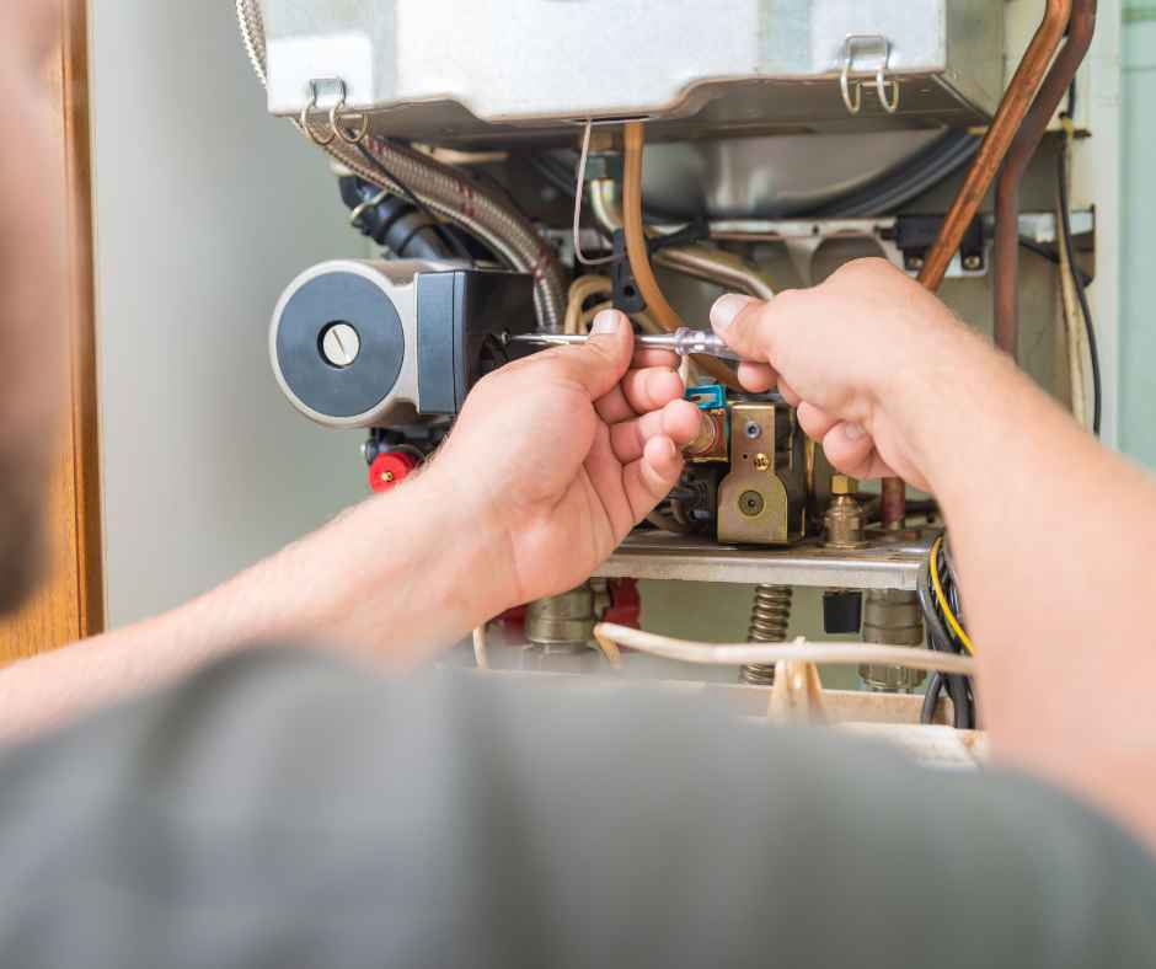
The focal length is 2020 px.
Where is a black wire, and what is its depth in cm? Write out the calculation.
Location: (1081, 290)
Edges: (1059, 153), (1098, 435)
Size in the image = √((1098 − 1059)² + (435 − 153)²) = 285 px
Physical size ≈ 17.3 cm
Distance = focal length × physical size / size in the image = 2020 × 17.3 / 285 = 122.6 cm
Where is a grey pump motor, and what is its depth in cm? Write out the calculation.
Location: (392, 338)
Edges: (272, 360), (533, 311)
Size in the image = √((533 − 272)² + (360 − 311)²) = 266 px
Physical size ≈ 14.3 cm
Distance = focal length × physical size / size in the image = 2020 × 14.3 / 266 = 108.6 cm
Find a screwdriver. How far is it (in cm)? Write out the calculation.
Location: (652, 341)
Edges: (502, 336), (740, 358)
Size in the image = √((740 − 502)² + (358 − 336)²) = 239 px
Physical size ≈ 12.1 cm
Distance = focal length × physical size / size in the image = 2020 × 12.1 / 239 = 102.3 cm
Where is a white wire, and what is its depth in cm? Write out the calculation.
Location: (782, 652)
Edges: (594, 633), (974, 663)
Size in the image = √((974 − 594)² + (663 − 633)²) = 381 px
Physical size ≈ 16.2 cm
Distance = focal length × physical size / size in the image = 2020 × 16.2 / 381 = 85.9 cm
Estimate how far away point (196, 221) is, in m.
1.258
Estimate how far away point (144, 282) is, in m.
1.207
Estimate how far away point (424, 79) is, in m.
1.036
